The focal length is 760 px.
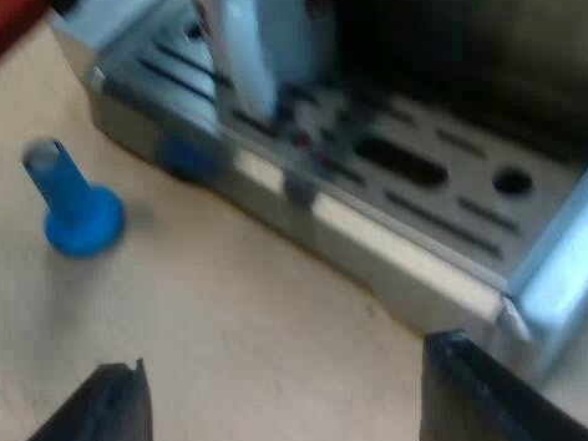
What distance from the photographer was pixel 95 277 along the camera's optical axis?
1.507 ft

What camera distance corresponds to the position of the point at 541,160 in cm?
38.9

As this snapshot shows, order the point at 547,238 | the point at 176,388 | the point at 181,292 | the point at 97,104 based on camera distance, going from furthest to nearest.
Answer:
the point at 97,104, the point at 181,292, the point at 176,388, the point at 547,238

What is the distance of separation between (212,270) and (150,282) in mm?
38

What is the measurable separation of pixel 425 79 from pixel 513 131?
6.0 cm

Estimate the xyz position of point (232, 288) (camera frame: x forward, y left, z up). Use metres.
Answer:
(0.441, 0.036, -0.040)

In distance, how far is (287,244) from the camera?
0.452 meters

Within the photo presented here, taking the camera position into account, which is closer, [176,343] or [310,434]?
[310,434]

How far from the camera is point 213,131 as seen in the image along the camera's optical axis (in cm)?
43.8

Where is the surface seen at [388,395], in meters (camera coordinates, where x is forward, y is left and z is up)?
(0.390, -0.048, -0.089)

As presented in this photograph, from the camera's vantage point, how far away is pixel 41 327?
1.456 ft

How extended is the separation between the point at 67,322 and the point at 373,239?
190mm

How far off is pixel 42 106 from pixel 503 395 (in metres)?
0.514

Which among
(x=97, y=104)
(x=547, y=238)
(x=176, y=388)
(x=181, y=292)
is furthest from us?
(x=97, y=104)

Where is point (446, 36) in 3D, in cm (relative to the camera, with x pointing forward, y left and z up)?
(41.9, -8.2, 9.9)

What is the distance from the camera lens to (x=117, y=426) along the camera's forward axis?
10.1 centimetres

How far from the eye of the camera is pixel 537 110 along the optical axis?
1.335 ft

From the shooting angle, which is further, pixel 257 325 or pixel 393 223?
pixel 257 325

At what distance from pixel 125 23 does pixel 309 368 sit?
26.5 centimetres

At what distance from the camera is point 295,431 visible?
386 millimetres

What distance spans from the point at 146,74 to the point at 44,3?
16.4cm

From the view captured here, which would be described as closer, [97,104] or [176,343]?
[176,343]

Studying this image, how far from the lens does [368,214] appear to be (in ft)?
1.271
